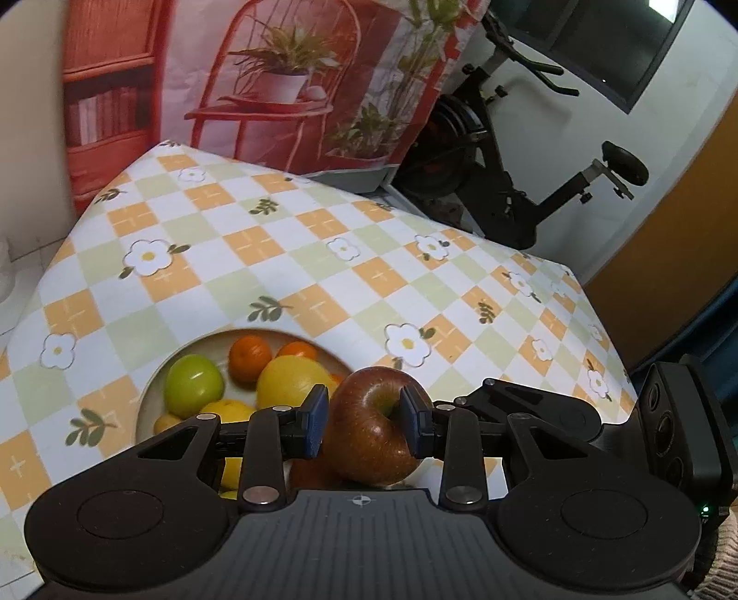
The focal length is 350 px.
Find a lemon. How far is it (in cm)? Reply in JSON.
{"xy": [295, 383], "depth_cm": 21.9}
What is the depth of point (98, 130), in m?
0.460
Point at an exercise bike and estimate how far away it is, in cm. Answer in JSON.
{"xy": [507, 184], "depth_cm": 110.9}
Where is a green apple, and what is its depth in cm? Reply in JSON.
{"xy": [193, 385], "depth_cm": 21.5}
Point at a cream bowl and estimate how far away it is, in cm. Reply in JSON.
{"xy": [147, 401], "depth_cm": 21.2}
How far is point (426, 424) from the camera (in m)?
0.112
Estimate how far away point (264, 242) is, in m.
0.392
